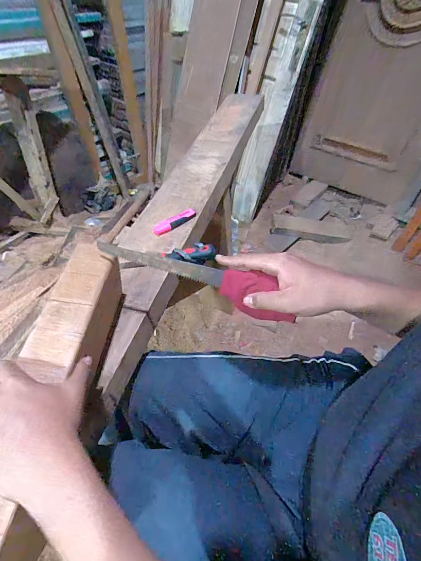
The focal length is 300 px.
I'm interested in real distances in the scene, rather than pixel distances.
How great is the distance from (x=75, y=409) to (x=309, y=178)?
2.123 meters

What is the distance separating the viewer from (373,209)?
175.2 cm

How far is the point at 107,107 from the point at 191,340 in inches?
69.70

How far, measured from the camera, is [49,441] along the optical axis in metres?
0.269

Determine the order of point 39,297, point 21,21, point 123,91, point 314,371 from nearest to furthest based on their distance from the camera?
point 314,371
point 39,297
point 21,21
point 123,91

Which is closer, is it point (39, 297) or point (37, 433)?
point (37, 433)

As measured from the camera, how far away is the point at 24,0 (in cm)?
143.0

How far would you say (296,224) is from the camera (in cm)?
170.6

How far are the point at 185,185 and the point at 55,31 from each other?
56.61 inches

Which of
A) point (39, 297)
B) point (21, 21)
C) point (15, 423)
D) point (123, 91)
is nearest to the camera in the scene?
point (15, 423)

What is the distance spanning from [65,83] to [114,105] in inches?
16.63

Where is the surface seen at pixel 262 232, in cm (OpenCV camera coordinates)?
(30.4, -28.0, 174.1)

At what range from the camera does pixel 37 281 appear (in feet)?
3.922

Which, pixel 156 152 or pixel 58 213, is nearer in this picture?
pixel 58 213

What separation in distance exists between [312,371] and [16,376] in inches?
16.92

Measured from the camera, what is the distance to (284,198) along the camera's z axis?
2100 millimetres

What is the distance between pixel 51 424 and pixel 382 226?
183.4cm

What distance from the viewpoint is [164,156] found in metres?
2.152

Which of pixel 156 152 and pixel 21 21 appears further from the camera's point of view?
pixel 156 152

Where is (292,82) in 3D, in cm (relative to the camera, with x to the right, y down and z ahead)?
(37.5, -90.9, 137.7)

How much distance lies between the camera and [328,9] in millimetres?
1114

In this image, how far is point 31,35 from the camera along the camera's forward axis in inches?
58.84

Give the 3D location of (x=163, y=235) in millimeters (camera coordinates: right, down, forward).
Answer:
(-102, -97, 651)
